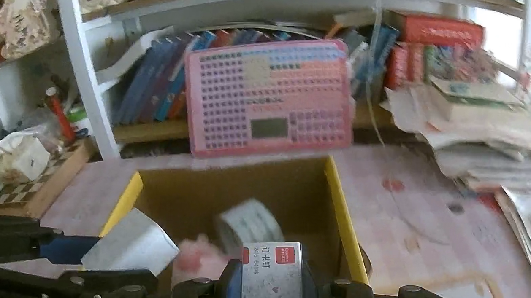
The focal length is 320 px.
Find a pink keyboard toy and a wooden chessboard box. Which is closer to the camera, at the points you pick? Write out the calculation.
Pink keyboard toy: at (277, 95), depth ≈ 58.5 cm
Wooden chessboard box: at (33, 198), depth ≈ 48.2 cm
Compare the depths: 48.2 < 58.5
Answer: wooden chessboard box
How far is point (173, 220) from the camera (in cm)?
41.0
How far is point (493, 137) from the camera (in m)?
0.41
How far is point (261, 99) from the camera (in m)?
0.59
